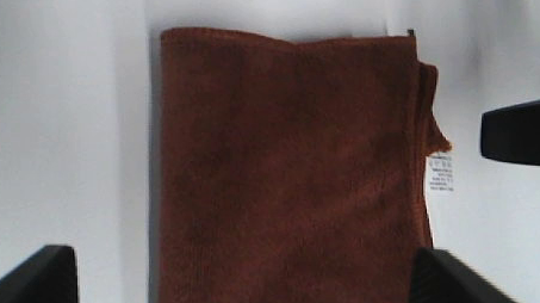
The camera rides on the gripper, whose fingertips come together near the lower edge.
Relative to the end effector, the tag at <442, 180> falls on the right.
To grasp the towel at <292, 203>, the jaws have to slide right.
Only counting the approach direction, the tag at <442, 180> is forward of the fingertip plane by twenty-one centimetres.
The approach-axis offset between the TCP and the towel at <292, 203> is fifteen centimetres.
